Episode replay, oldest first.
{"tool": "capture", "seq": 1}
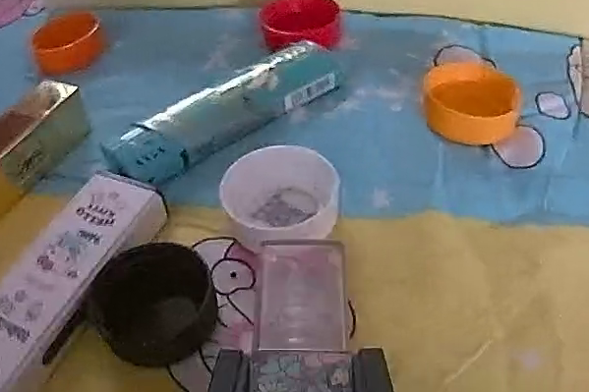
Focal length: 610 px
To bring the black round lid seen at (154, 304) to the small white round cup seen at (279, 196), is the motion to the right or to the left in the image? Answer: right
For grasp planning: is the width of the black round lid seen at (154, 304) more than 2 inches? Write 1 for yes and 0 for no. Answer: 0
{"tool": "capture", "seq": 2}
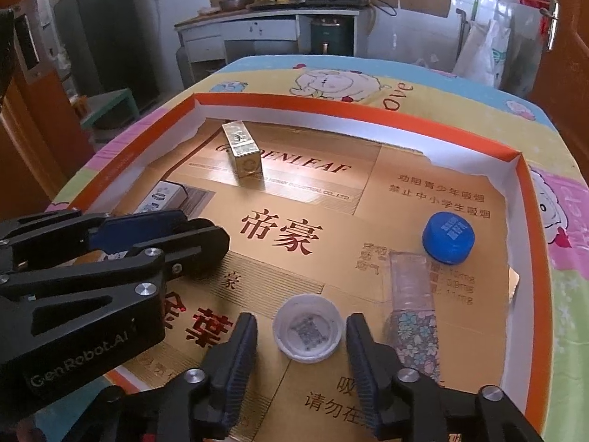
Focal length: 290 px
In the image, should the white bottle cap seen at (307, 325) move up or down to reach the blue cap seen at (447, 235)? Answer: up
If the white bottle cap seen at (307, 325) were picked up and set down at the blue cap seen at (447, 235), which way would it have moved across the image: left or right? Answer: right
